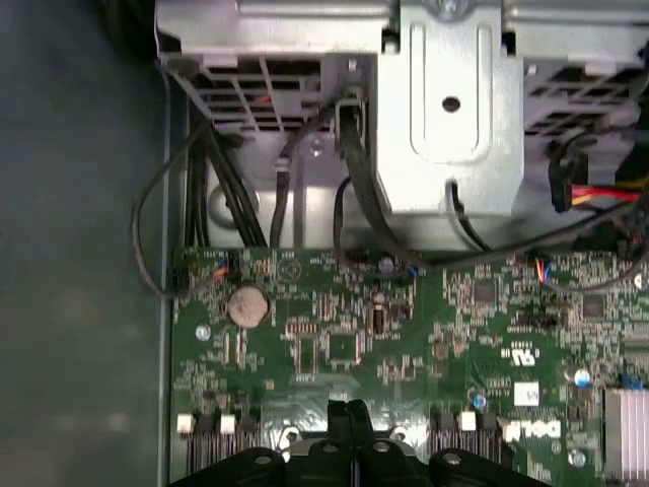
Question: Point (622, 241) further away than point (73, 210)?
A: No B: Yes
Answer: B

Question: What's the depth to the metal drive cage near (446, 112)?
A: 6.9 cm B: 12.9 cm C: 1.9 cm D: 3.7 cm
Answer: B

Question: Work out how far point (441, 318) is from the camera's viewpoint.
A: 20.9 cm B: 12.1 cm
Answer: A

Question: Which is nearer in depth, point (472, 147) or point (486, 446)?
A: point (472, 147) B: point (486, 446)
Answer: A

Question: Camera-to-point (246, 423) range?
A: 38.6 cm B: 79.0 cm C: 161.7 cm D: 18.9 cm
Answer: D

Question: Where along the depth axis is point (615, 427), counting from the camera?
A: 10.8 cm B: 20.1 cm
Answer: B

